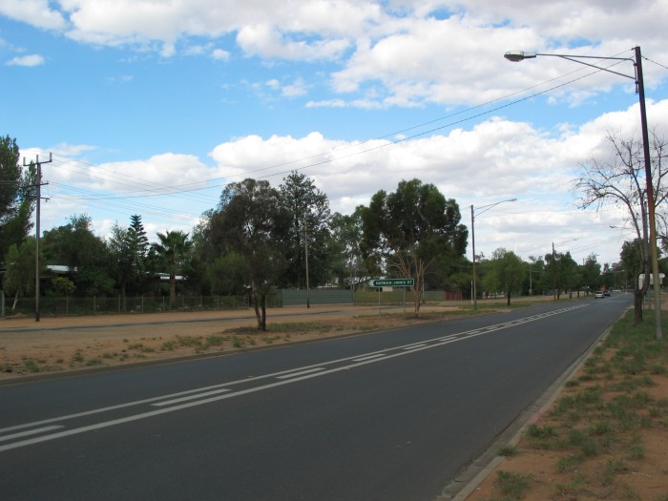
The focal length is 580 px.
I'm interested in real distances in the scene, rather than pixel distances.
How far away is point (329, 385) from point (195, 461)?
17.3 ft

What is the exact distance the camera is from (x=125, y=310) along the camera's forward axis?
5212 centimetres

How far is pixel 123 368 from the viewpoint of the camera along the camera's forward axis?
14250 millimetres

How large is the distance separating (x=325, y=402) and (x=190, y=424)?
2.36 m

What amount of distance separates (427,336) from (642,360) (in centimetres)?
1119

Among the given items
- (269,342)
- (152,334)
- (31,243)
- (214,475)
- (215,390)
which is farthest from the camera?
(31,243)

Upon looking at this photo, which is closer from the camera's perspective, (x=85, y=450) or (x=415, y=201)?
(x=85, y=450)

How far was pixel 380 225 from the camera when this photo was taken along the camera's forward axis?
124 feet

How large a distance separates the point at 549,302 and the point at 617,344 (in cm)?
5948

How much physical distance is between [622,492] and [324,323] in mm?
28735

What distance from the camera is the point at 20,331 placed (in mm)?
29219

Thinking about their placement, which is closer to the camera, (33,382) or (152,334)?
(33,382)

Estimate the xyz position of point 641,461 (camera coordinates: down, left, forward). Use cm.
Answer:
(200, -292, 554)

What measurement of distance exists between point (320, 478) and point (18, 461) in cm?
323

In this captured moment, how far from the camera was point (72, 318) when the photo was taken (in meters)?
45.0

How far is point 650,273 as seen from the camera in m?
24.7

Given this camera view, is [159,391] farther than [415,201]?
No

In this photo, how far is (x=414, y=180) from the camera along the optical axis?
123 feet

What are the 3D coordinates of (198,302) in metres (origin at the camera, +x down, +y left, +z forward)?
(5.49, 14.21, 61.03)

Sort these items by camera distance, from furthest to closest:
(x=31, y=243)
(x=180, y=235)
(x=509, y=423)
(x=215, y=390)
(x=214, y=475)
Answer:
(x=180, y=235) → (x=31, y=243) → (x=215, y=390) → (x=509, y=423) → (x=214, y=475)

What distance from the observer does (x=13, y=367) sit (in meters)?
13.4

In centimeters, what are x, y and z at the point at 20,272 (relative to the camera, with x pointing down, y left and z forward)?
(171, 2437, 4541)

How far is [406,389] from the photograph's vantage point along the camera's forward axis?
10.5 meters
